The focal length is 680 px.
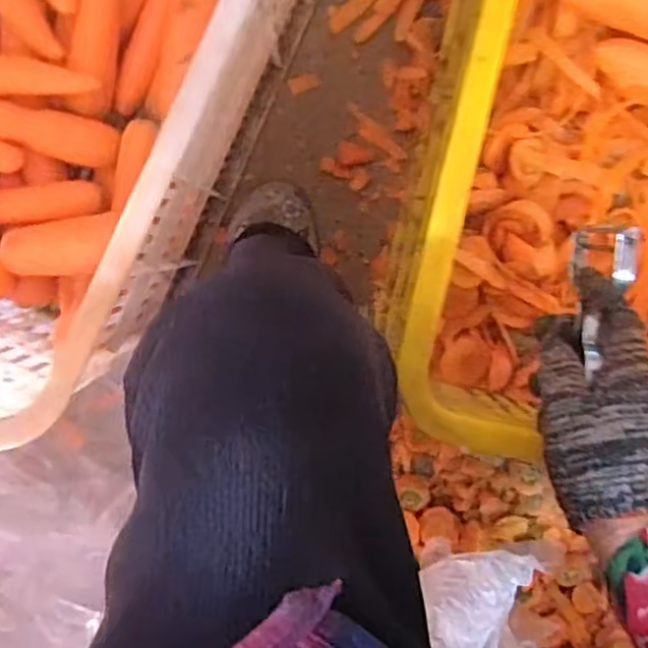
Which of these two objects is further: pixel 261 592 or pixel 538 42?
pixel 538 42

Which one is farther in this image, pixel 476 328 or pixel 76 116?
pixel 76 116

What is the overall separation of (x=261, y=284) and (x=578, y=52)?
12.98 inches

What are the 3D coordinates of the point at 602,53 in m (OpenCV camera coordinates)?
(0.202, -0.197, 0.467)

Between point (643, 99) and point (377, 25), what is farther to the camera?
point (377, 25)

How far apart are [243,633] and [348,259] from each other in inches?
18.22

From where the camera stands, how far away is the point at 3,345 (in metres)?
0.56

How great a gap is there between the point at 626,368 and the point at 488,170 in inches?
7.48

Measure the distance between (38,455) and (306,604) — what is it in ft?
1.53

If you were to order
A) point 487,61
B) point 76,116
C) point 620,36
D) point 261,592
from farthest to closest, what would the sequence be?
point 76,116 > point 620,36 > point 487,61 > point 261,592

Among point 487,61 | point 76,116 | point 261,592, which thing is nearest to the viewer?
point 261,592

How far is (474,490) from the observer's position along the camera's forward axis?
71.6 cm

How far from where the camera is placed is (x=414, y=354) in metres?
0.41

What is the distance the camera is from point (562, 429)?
0.36 metres

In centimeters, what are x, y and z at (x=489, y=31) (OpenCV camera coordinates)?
(9.8, -17.4, 38.8)

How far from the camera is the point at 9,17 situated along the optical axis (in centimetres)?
61.2

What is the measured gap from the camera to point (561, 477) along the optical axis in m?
0.37

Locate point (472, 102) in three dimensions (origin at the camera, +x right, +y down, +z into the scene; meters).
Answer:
(0.090, -0.134, 0.396)

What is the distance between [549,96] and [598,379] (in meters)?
0.22

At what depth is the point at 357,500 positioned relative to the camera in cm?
28.6

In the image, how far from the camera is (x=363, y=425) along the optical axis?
28.7cm

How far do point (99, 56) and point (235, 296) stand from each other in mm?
450

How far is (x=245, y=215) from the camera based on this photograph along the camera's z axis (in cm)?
65.4
